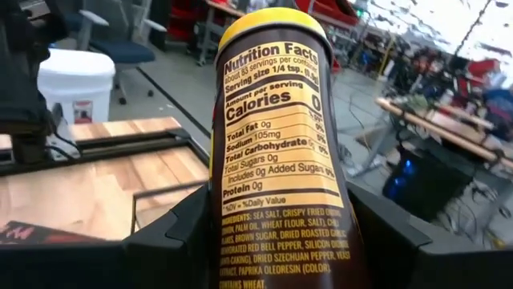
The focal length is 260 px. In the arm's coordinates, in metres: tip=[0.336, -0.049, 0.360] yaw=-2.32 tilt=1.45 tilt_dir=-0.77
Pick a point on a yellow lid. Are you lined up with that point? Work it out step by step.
Yellow lid: at (275, 15)
Spot straight below the gripper: (282, 189)
Offset right in the image ≈ -0.018 m
Offset up in the image ≈ 0.025 m
Image right, in the arm's axes = (cos(yaw), sin(yaw)) = (cos(-2.32), sin(-2.32)) = (-0.681, -0.732)
Image up, in the arm's axes = (-sin(yaw), cos(yaw)) = (0.732, -0.681)
Move = offset right · image right + offset up · image up = -0.018 · (-0.681, -0.732) + 0.025 · (0.732, -0.681) = (0.031, -0.004) m
Target = tip + move = (0.336, -0.049) + (0.031, -0.004) = (0.367, -0.053) m
Distance to move = √(0.031² + (-0.004)²) = 0.031 m
Lined up (within 0.02 m)? 0.031 ≥ 0.02, so no
